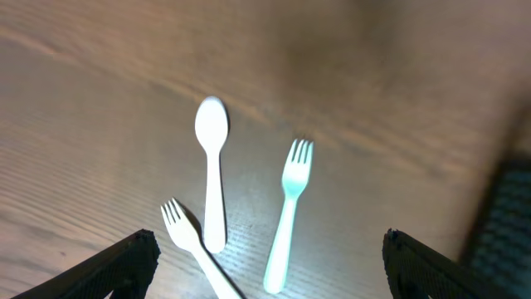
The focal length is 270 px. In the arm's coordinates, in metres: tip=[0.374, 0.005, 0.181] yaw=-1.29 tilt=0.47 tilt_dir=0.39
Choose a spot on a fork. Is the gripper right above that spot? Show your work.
Fork: at (295, 174)
Going straight down, the gripper lands at: (276, 184)
Offset right in the image ≈ 0.020 m
Offset up in the image ≈ 0.010 m
Image right, in the arm's axes = (cos(yaw), sin(yaw)) = (cos(-1.29), sin(-1.29)) = (0.277, -0.961)
Image up, in the arm's axes = (-sin(yaw), cos(yaw)) = (0.961, 0.277)
Move = offset right · image right + offset up · image up = 0.020 · (0.277, -0.961) + 0.010 · (0.961, 0.277) = (0.015, -0.016) m
Goal = tip + move = (0.374, 0.005) + (0.015, -0.016) = (0.389, -0.011) m
Distance to move = √(0.015² + (-0.016)²) = 0.022 m
Lined up (within 0.02 m)? 0.022 ≥ 0.02, so no
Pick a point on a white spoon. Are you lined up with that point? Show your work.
White spoon: at (211, 117)
Going straight down, the gripper lands at: (276, 184)
Offset right in the image ≈ -0.068 m
Offset up in the image ≈ 0.067 m
Image right, in the arm's axes = (cos(yaw), sin(yaw)) = (cos(-1.29), sin(-1.29)) = (0.277, -0.961)
Image up, in the arm's axes = (-sin(yaw), cos(yaw)) = (0.961, 0.277)
Move = offset right · image right + offset up · image up = -0.068 · (0.277, -0.961) + 0.067 · (0.961, 0.277) = (0.046, 0.084) m
Goal = tip + move = (0.374, 0.005) + (0.046, 0.084) = (0.420, 0.089) m
Distance to move = √(0.046² + 0.084²) = 0.096 m
Lined up (within 0.02 m)? 0.096 ≥ 0.02, so no
